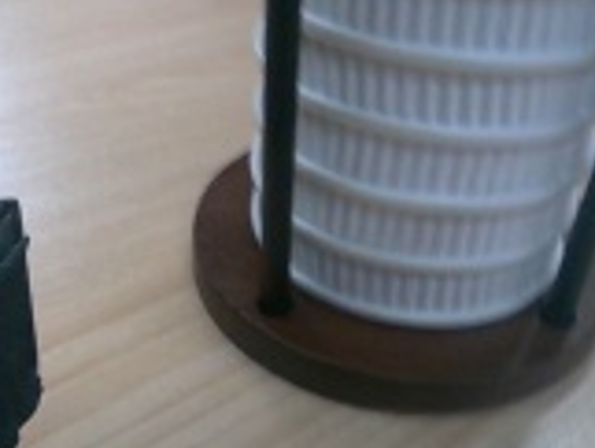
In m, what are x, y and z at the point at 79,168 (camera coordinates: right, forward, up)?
(-0.066, 0.242, 0.016)

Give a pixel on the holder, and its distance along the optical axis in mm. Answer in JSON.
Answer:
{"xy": [400, 368], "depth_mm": 168}

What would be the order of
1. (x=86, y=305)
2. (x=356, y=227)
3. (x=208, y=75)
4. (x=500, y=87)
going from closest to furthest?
(x=500, y=87) < (x=356, y=227) < (x=86, y=305) < (x=208, y=75)

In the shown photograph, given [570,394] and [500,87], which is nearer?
[500,87]

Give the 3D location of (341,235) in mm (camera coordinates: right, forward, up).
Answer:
(9, 169, -2)

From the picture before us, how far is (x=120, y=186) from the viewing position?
0.770 ft

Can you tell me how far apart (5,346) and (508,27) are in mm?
96

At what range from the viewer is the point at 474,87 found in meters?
0.14

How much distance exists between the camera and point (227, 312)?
183 millimetres

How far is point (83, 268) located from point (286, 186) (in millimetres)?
71

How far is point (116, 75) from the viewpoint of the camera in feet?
0.95

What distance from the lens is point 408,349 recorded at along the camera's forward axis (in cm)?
17.2

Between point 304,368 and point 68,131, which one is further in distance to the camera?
point 68,131

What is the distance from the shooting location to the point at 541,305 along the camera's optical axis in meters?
0.18

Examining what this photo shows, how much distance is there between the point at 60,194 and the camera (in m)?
0.23

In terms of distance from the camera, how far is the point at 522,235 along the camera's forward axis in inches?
6.57

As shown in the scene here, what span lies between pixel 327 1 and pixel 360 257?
53mm

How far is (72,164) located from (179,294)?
69mm
